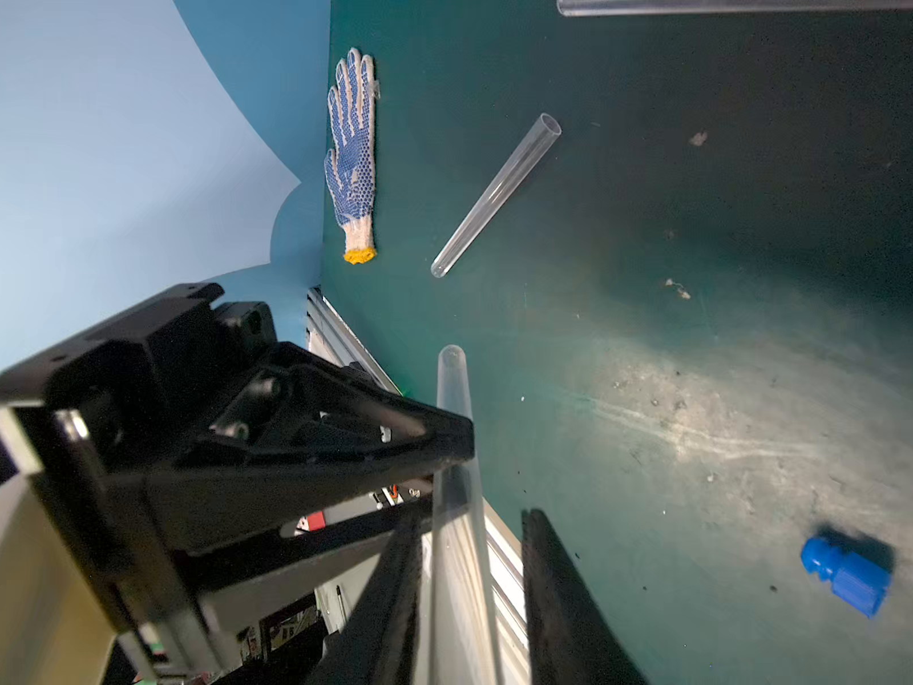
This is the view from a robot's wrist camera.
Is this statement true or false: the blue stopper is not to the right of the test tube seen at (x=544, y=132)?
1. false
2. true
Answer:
1. false
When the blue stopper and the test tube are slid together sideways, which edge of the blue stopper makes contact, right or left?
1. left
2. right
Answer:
1. left
